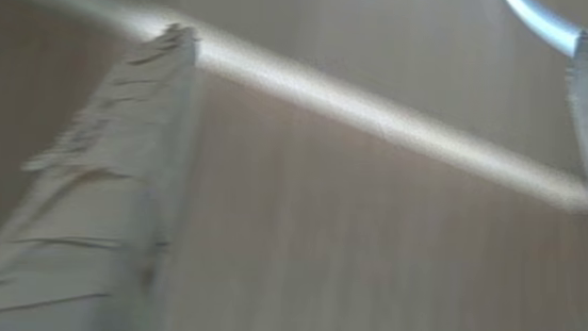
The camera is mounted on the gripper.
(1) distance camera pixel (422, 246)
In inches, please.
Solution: ~7.8 in.
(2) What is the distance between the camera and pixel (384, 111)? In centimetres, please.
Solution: ~18.1 cm.
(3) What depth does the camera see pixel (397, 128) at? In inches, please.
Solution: ~7.2 in.
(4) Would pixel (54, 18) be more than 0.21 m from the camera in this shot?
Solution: No.
